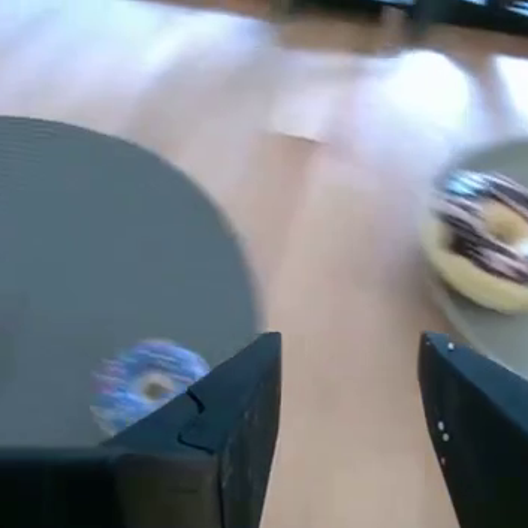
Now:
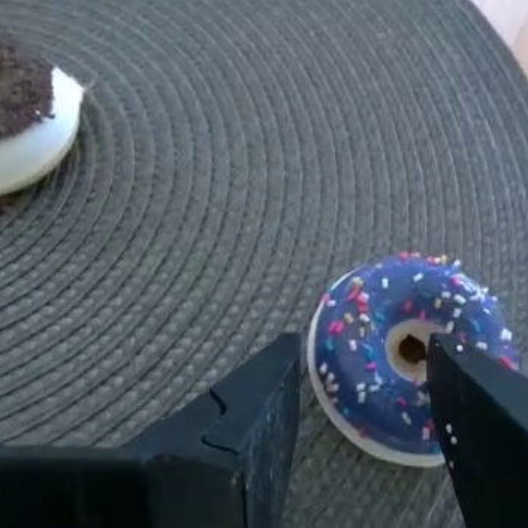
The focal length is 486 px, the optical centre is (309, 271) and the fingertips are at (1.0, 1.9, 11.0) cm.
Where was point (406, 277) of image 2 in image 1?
[140, 356]
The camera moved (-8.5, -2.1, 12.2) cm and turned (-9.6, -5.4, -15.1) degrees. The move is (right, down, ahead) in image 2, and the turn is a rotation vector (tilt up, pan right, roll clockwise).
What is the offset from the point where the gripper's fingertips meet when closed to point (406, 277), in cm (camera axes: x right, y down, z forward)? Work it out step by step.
In image 1: (140, 356)
Lens distortion: small
Corrected for the turn = (140, 356) rotated by (9.6, 5.4, 15.1) degrees = (185, 234)
Shift in x = 185 - 406 = -221 px
Pixels from centre = 185 - 309 = -124 px
Depth = (focal length * move right - pixels from centre * move ahead) / shift = (486 * (-8.5) - (-124) * 12.2) / (-221) = (-4131 - (-1512.8)) / (-221) = -2618.2 / (-221) = 11.8 cm
Right of the camera = (x - centre x) * depth / focal length = (406 - 309) * 11.8 / 486 = 2.4 cm
Down from the camera = (y - centre y) * depth / focal length = (277 - 271) * 11.8 / 486 = 0.1 cm
Offset = (right, down, depth) - fingertips = (2.4, 0.1, 11.8) - (1.0, 1.9, 11.0) = (1.4, -1.8, 0.8) cm
Is that point where the fingertips would close? maybe
